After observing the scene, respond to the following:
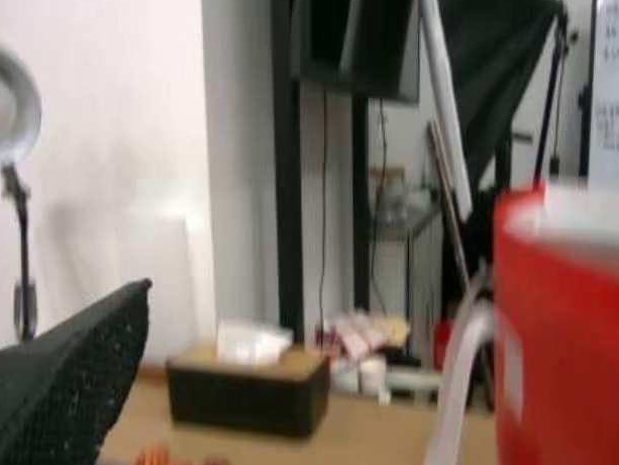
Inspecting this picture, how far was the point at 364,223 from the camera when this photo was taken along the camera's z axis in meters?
1.453

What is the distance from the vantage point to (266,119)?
1.048 meters

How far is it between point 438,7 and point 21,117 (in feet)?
2.942

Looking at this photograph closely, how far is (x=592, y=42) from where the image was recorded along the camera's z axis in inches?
84.12

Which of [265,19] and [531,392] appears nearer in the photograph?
[531,392]

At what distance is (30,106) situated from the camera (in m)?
0.694

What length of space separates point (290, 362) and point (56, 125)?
1.979 ft

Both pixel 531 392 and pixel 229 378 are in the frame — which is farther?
pixel 229 378

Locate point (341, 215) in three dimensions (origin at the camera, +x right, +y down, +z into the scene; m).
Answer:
(0.093, -0.032, 1.366)

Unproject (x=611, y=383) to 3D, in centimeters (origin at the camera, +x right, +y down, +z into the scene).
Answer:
(9.1, 3.4, 13.9)

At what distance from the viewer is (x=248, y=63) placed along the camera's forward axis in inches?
38.85

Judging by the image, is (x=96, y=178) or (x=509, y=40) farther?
(x=509, y=40)

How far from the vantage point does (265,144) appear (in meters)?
1.050

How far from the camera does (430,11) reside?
45.74 inches

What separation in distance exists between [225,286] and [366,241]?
631mm

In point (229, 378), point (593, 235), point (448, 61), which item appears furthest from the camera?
point (448, 61)

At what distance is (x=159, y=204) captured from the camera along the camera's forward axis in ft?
3.041

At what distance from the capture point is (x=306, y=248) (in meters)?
1.151

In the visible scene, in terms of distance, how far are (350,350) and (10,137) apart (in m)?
0.839

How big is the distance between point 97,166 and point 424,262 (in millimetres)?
1859

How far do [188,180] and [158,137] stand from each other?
81mm

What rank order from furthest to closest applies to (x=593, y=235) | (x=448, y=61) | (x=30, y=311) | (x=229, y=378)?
(x=448, y=61) → (x=30, y=311) → (x=229, y=378) → (x=593, y=235)

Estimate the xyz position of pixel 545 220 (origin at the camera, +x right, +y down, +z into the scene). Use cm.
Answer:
(18.9, -0.7, 37.7)
